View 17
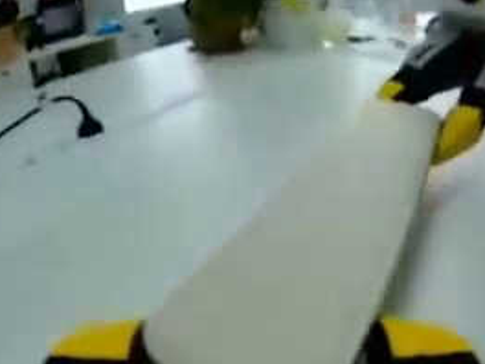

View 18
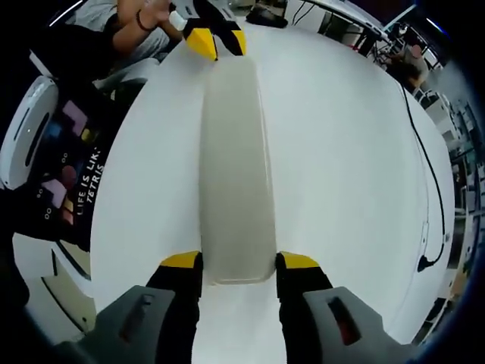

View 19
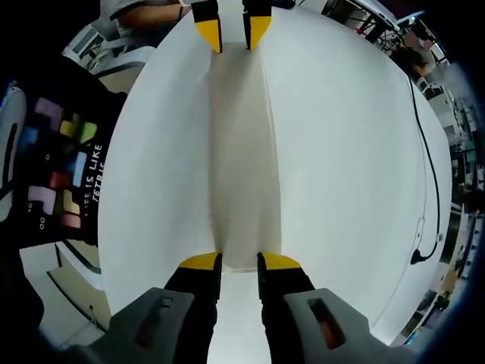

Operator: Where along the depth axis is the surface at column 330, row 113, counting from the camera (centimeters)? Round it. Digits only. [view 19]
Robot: 16
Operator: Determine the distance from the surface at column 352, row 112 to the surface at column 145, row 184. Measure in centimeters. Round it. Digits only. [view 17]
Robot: 25
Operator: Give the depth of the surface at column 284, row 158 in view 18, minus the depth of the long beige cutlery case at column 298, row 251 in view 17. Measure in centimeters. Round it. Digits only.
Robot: 3
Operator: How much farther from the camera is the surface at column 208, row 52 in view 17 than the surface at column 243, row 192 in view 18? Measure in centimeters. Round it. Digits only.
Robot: 87
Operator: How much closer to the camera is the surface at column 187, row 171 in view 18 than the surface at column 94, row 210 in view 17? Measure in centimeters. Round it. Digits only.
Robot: 15
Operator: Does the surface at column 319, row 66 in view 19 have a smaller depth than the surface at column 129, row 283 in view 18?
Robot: No.
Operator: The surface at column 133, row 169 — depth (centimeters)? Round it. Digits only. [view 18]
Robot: 15
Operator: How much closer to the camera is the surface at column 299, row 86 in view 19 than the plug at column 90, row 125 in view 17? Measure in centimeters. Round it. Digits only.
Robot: 31
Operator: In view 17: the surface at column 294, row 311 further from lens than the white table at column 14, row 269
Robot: No.
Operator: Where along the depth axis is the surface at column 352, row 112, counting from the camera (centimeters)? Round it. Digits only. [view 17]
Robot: 43
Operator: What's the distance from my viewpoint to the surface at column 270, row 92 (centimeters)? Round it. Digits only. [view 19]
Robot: 16
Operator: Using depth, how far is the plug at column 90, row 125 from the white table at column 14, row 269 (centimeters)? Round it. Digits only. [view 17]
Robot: 27
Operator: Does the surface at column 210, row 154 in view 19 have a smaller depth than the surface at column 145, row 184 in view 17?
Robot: Yes.
